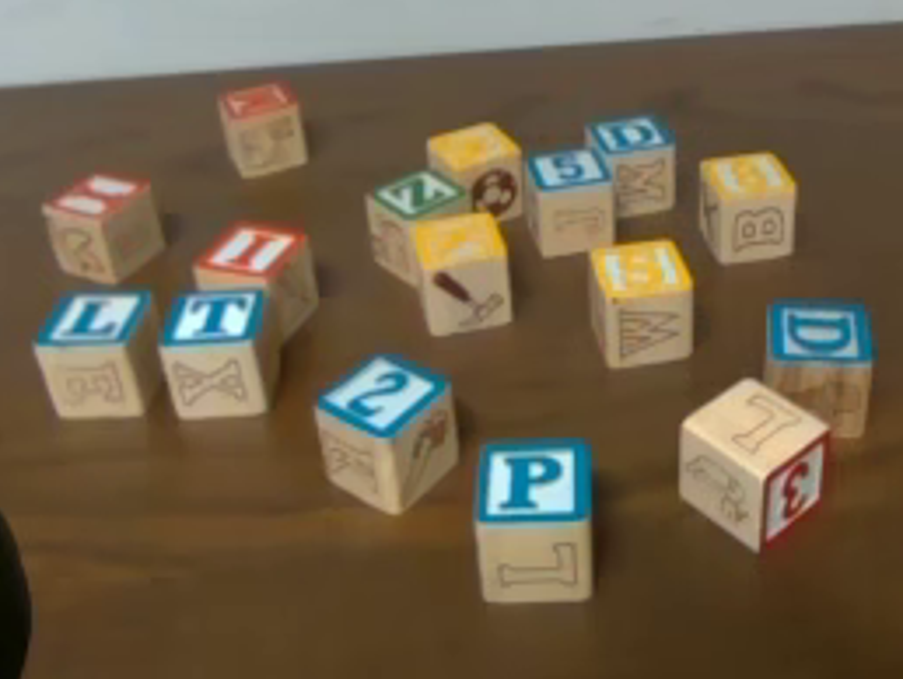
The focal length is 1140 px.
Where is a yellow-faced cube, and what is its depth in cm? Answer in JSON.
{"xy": [642, 274], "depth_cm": 38.1}
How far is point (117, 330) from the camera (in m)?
0.362
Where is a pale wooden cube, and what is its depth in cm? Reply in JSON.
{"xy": [383, 411], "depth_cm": 32.5}
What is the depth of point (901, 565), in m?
0.309
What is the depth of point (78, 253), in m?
0.436
